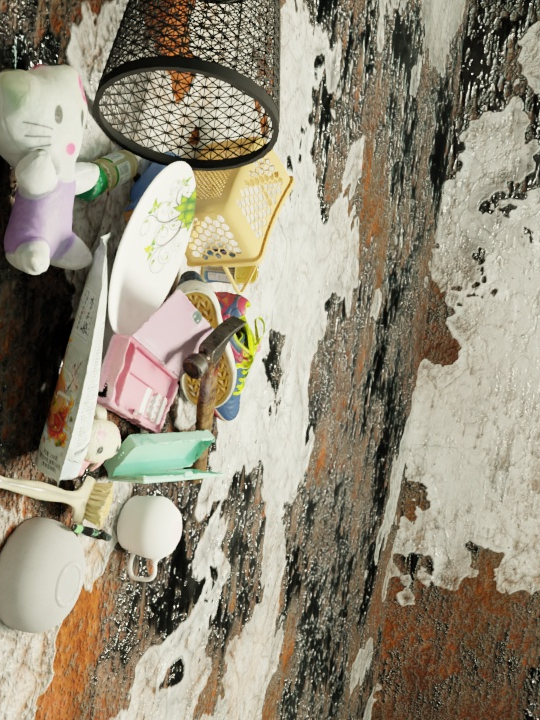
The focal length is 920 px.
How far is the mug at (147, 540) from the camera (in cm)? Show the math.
Opposite edges: (148, 495), (148, 582)
Physical size ≈ 12.4 cm
Size in pixels = 582 − 495 = 87 px
Distance = focal length × physical size ÷ size in pixels = 920 × 12.4 ÷ 87 = 131.1 cm
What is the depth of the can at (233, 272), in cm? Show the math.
Opposite edges: (203, 257), (258, 271)
Physical size ≈ 8.9 cm
Size in pixels = √((258 − 203)² + (271 − 257)²) = 57 px
Distance = focal length × physical size ÷ size in pixels = 920 × 8.9 ÷ 57 = 143.6 cm
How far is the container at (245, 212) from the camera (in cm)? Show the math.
Opposite edges: (273, 150), (225, 272)
Physical size ≈ 19.2 cm
Size in pixels = √((273 − 225)² + (272 − 150)²) = 131 px
Distance = focal length × physical size ÷ size in pixels = 920 × 19.2 ÷ 131 = 134.8 cm
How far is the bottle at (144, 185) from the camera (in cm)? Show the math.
Opposite edges: (167, 161), (126, 221)
Physical size ≈ 9.5 cm
Size in pixels = √((167 − 126)² + (221 − 161)²) = 73 px
Distance = focal length × physical size ÷ size in pixels = 920 × 9.5 ÷ 73 = 119.7 cm
